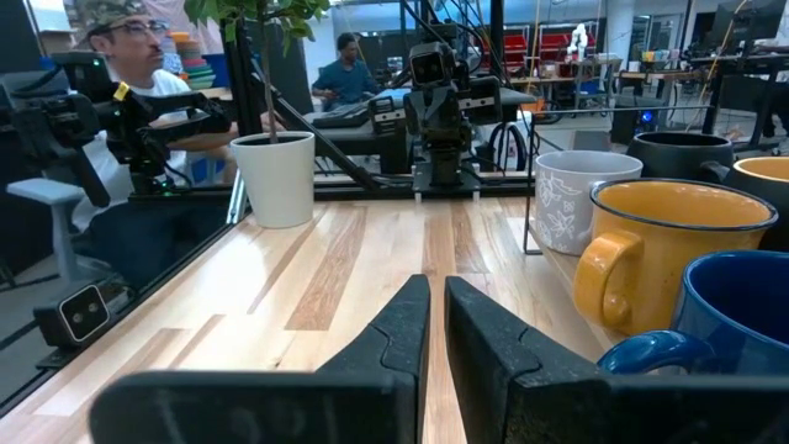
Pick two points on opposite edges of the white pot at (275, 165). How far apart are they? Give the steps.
Actual size ≈ 11.1 cm
Edges: (244, 180), (312, 180)
Size in the image = 312 − 244 = 68 px
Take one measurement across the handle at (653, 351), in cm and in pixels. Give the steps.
Actual size ≈ 5.0 cm
Edges: (604, 354), (712, 348)
Size in the image = √((712 − 604)² + (354 − 348)²) = 108 px
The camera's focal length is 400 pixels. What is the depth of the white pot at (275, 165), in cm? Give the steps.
Depth = focal length × actual size ÷ size in the image = 400 × 11.1 ÷ 68 = 65.3 cm
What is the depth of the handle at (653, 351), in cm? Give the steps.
Depth = focal length × actual size ÷ size in the image = 400 × 5.0 ÷ 108 = 18.5 cm
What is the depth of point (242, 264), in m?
0.565
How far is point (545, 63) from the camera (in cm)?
499.9
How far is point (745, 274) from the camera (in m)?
0.237
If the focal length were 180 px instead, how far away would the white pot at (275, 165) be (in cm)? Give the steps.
Depth = focal length × actual size ÷ size in the image = 180 × 11.1 ÷ 68 = 29.4 cm
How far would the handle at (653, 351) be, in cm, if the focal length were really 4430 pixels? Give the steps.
Depth = focal length × actual size ÷ size in the image = 4430 × 5.0 ÷ 108 = 205.1 cm
